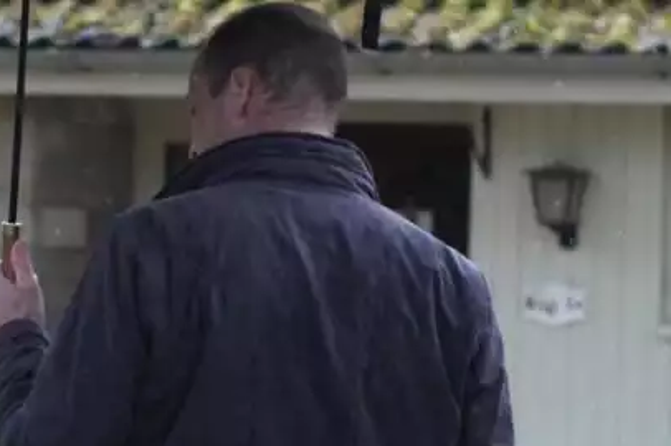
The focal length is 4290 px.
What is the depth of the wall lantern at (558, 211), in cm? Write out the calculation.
Edge pixels: (564, 163), (564, 248)
Real size ~ 29.7 cm
Apparent size = 248 - 163 = 85 px
Depth = focal length * real size / apparent size = 4290 * 29.7 / 85 = 1499.0 cm
